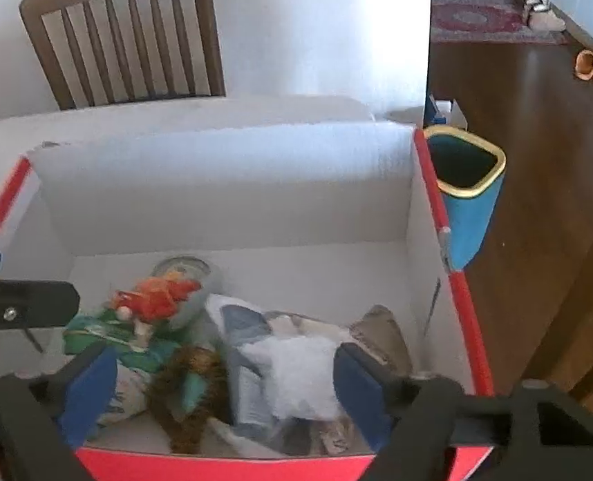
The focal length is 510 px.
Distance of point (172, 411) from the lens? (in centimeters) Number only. 29
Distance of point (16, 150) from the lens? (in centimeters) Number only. 53
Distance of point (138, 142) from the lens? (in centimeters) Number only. 33
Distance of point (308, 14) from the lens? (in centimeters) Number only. 116
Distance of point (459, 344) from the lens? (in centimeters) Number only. 23
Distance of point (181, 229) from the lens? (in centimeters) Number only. 39
